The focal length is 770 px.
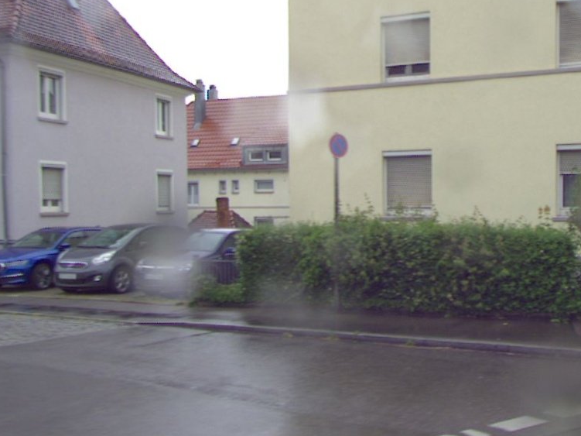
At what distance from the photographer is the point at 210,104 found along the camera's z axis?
5266 centimetres

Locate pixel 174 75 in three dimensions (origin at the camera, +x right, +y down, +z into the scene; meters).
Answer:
(-4.35, -5.24, 30.21)

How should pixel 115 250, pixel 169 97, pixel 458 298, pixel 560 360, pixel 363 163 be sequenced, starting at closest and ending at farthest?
pixel 560 360 → pixel 458 298 → pixel 363 163 → pixel 115 250 → pixel 169 97

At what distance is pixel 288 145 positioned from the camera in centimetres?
1773

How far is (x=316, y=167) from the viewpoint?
17457 mm

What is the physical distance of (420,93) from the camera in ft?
52.7

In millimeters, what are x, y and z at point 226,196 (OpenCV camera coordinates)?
(-3762, -1225, 47215)

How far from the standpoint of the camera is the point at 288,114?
17.8m

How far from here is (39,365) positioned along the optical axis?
9.06 meters

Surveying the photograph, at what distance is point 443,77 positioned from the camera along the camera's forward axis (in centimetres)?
1577

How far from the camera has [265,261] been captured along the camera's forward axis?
1424 cm

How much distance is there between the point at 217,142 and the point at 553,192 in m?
36.2

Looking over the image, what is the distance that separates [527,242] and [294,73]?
7.84m

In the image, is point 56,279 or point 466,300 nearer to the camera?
point 466,300

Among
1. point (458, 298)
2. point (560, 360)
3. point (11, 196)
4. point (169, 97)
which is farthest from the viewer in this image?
point (169, 97)

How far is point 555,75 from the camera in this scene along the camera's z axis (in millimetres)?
14595

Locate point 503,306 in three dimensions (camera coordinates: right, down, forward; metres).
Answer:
(3.41, 1.35, 11.96)

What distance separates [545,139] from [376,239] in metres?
4.43

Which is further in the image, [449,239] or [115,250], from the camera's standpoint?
[115,250]

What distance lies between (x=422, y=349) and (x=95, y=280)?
1005 cm

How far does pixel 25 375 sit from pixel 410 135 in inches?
393

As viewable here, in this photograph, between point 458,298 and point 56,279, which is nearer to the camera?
point 458,298

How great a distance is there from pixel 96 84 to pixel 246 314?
14.1 metres
